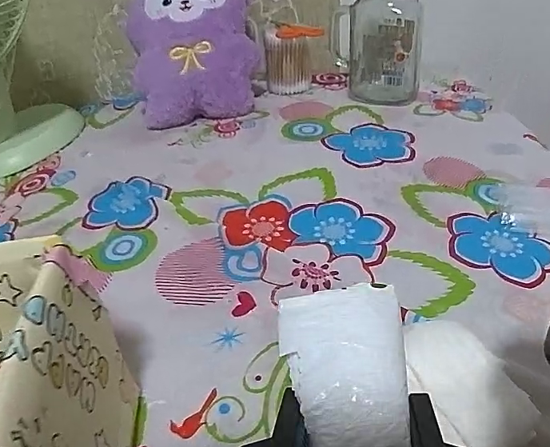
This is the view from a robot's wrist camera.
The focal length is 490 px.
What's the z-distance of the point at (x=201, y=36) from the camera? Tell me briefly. Approximately 19.1 in.
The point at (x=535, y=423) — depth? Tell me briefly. I'd say 6.8 in.
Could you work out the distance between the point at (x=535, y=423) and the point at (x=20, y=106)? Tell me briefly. Roughly 27.2 in.
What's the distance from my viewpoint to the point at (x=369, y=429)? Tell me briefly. Somewhere near 3.8 in.
